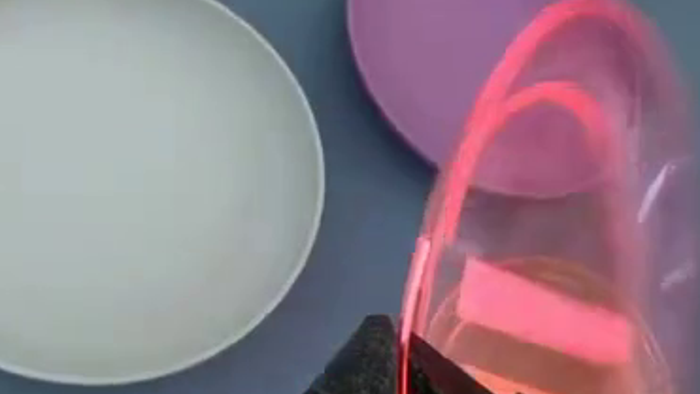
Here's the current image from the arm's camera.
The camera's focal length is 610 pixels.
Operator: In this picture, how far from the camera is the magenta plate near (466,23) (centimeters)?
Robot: 38.4 centimeters
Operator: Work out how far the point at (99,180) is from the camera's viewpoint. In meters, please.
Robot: 0.276 meters
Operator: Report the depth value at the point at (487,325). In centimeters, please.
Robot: 13.9 centimeters
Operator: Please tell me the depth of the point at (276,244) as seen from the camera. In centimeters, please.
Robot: 28.6 centimeters
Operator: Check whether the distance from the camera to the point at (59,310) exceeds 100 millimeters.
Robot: Yes
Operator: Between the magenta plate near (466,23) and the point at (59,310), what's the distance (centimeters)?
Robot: 28.0 centimeters
